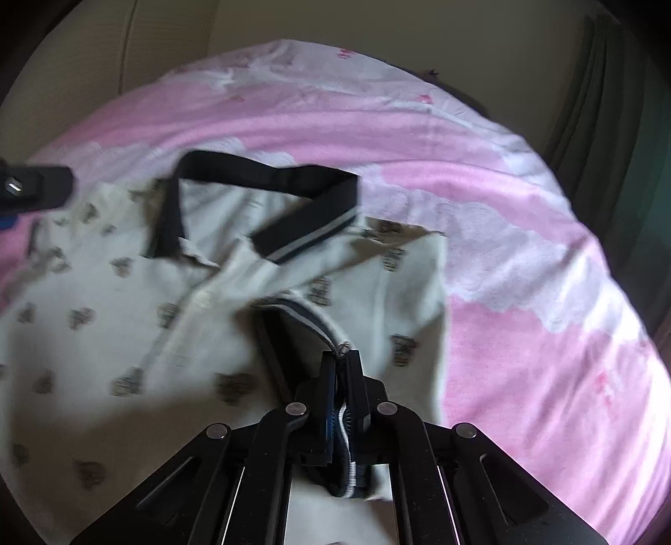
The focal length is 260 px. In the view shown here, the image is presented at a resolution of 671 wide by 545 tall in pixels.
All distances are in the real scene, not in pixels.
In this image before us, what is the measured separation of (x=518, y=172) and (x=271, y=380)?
0.568m

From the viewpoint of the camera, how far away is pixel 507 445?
12.1 cm

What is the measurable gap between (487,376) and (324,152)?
0.819ft

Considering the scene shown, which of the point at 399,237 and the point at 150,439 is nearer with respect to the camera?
the point at 150,439

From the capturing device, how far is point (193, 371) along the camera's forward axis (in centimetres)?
11.4

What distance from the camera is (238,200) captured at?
0.645 ft

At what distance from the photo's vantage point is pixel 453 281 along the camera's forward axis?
0.187 m

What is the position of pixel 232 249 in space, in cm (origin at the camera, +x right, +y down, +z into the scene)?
(-7.5, -2.7, 17.1)

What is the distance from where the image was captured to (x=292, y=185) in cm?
20.4

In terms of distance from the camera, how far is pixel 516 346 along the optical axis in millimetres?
164

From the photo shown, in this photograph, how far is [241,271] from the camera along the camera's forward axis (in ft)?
0.539

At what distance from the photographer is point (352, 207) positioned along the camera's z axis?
190 millimetres

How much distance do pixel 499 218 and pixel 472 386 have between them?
0.191 meters

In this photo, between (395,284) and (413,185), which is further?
(413,185)

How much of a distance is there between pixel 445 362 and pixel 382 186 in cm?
17.1

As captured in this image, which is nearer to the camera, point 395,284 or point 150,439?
point 150,439

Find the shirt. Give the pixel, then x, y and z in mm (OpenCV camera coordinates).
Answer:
[126, 302], at (-139, 10, 127)

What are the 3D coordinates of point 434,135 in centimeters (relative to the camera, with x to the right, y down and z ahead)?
(15.2, -24.1, 33.6)

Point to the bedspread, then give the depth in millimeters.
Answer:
[524,252], 215 millimeters
